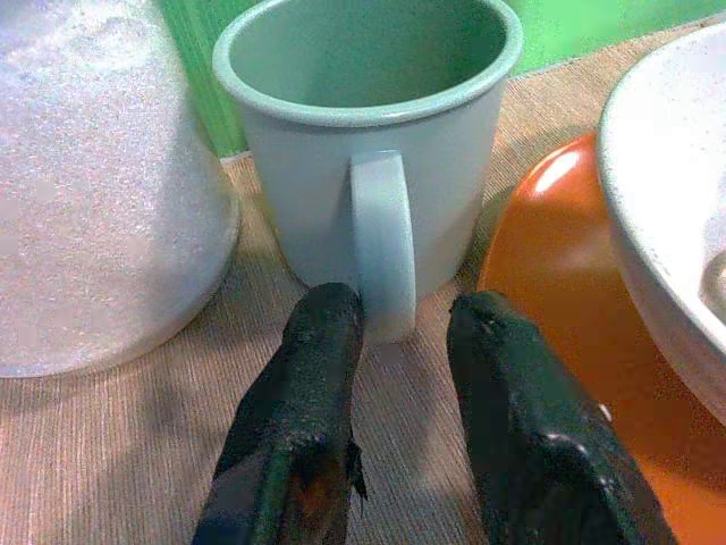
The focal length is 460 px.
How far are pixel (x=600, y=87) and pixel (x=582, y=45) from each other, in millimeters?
Looks like 35 mm.
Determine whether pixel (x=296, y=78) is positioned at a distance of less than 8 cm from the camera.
no
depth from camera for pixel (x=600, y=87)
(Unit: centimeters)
Around 25.0 cm.
